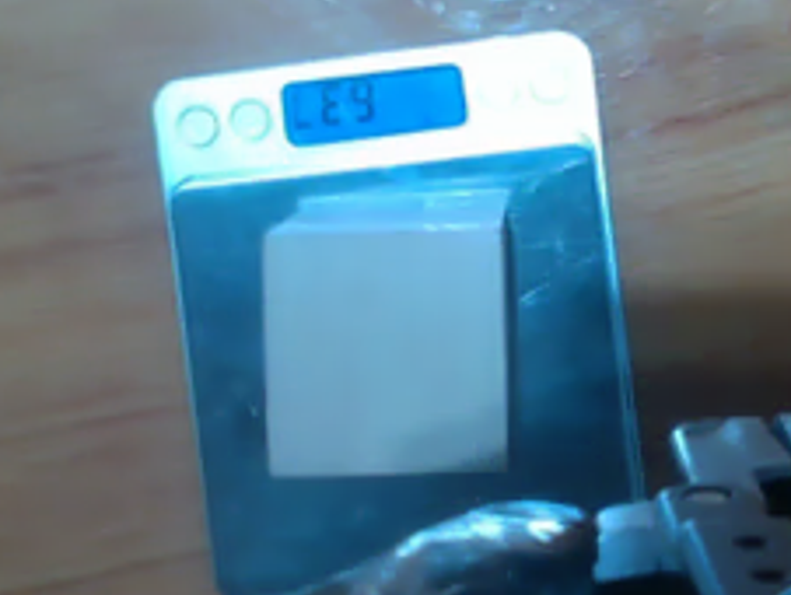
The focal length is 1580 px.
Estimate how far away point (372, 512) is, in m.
0.38
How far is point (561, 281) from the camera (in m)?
0.38
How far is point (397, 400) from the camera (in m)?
0.32
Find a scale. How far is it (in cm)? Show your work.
Location: (383, 180)
Endpoints: (187, 342), (617, 286)
Size in the image = √((617 - 187)² + (342 - 286)²) = 434 px
Actual size ≈ 10.3 cm
Depth = focal length · actual size / size in the image = 1580 · 10.3 / 434 = 37.5 cm
